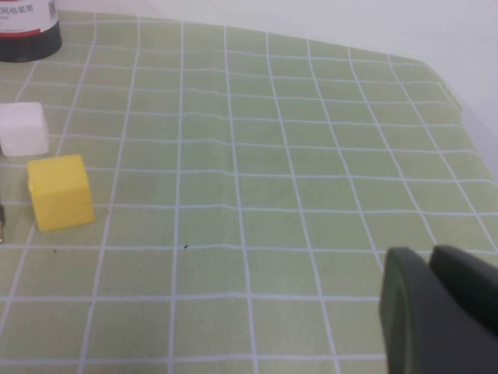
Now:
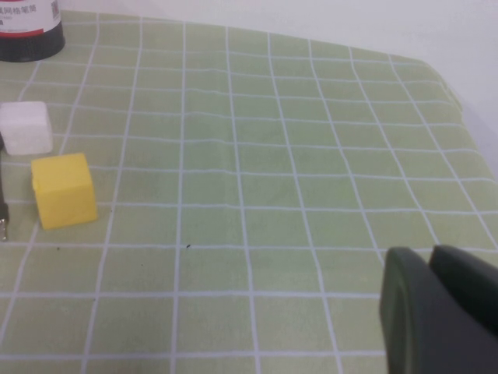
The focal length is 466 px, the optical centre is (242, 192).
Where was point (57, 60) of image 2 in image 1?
[54, 60]
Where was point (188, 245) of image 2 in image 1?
[186, 246]
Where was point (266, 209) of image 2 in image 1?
[264, 211]
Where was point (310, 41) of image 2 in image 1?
[308, 41]
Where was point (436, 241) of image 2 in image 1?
[435, 243]
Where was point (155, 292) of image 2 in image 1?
[152, 295]
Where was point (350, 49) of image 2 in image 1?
[349, 49]
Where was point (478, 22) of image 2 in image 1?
[477, 22]
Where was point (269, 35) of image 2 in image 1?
[268, 35]
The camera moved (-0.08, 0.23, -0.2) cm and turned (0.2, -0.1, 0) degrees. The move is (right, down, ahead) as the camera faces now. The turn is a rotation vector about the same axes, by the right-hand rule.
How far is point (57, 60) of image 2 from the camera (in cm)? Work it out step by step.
In image 1: (54, 60)
Lens distortion: small
Corrected for the turn = (54, 60) rotated by (-0.2, 0.1, 0) degrees = (55, 62)
Shift in x = 55 − 57 = -2 px, too small to triangulate
Depth ≈ 49.0 cm
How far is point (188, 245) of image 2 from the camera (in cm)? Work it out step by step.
In image 1: (186, 246)
Lens distortion: small
Corrected for the turn = (186, 246) rotated by (-0.2, 0.1, 0) degrees = (187, 248)
Shift in y = 248 − 245 = 3 px, too small to triangulate
Depth ≈ 33.0 cm
